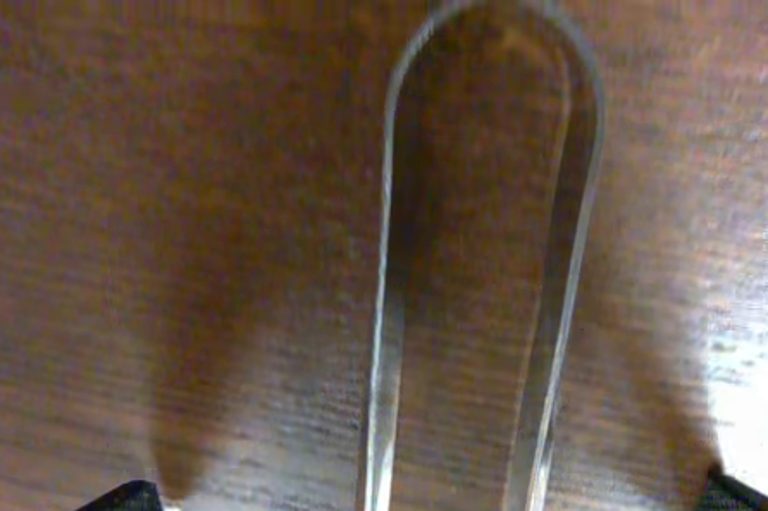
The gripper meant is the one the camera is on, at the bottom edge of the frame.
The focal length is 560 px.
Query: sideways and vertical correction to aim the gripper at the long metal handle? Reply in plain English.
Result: Move 2.0 centimeters right and 6.2 centimeters up to align with the long metal handle.
